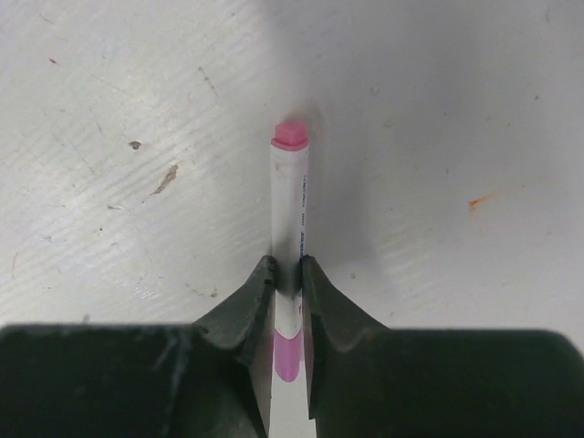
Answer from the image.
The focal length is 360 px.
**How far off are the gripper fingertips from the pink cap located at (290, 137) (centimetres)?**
5.4 cm

